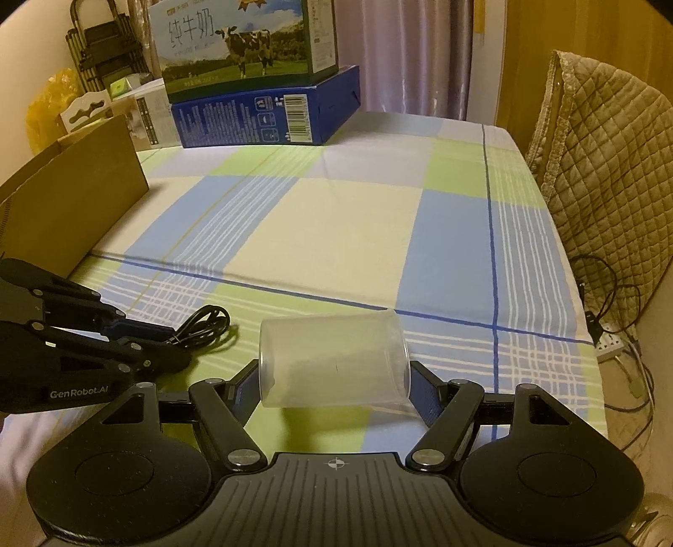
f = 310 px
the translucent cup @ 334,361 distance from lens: 12.2 centimeters
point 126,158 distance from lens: 33.4 centimeters
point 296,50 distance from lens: 32.5 centimeters
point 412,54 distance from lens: 101.9 centimeters
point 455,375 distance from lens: 18.4 centimeters
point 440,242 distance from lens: 26.7 centimeters
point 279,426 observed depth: 17.2 centimeters
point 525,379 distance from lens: 17.5 centimeters
